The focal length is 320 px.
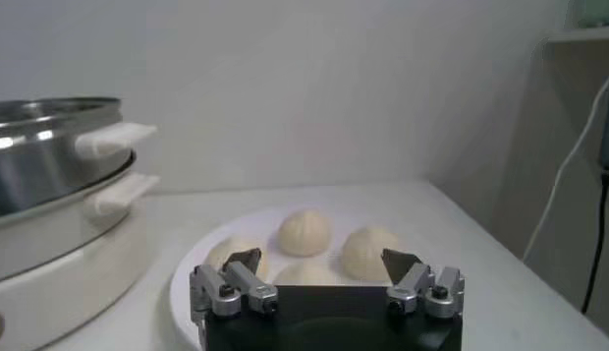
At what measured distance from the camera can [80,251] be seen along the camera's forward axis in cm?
33.4

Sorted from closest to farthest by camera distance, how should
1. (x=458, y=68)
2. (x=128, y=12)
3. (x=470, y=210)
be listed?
(x=128, y=12) → (x=458, y=68) → (x=470, y=210)

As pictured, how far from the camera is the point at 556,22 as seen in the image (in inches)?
24.01

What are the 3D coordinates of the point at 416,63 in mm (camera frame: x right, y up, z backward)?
(217, 216, -620)

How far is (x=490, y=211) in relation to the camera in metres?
0.759

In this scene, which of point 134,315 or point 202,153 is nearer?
point 134,315

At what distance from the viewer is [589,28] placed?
627mm

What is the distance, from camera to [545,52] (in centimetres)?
63.1

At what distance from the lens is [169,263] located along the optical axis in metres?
0.457

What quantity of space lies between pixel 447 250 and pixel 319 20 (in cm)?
44.6

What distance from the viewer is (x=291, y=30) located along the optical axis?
58.3cm

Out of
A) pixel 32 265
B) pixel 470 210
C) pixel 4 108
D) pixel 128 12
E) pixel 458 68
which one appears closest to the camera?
pixel 32 265

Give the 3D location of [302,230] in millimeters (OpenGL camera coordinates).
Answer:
(-3, -77, -448)

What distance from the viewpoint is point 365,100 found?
63.9cm

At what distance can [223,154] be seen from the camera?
0.662 metres

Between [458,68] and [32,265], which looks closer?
[32,265]

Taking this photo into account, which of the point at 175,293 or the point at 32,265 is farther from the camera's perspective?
the point at 175,293

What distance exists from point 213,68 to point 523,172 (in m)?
0.706

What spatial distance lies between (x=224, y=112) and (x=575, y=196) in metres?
0.836

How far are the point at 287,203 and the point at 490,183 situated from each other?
473 millimetres

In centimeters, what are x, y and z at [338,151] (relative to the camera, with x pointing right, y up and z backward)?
(7.1, 4.9, -67.5)

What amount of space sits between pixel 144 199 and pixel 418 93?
59.5 cm

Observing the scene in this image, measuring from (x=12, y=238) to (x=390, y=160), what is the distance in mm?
608
